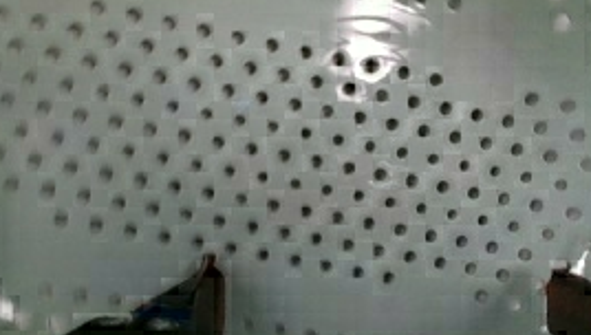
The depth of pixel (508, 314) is 7.2 in.
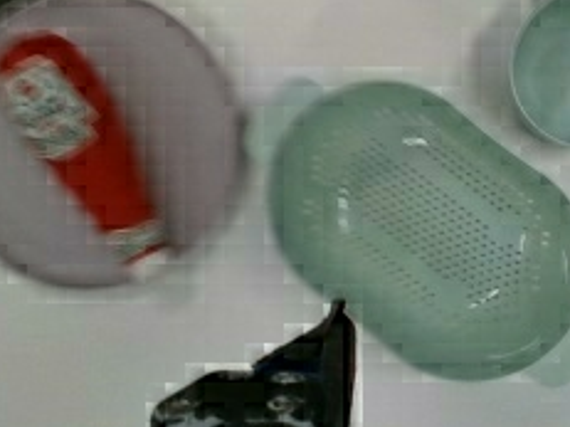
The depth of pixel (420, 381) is 23.5 in.
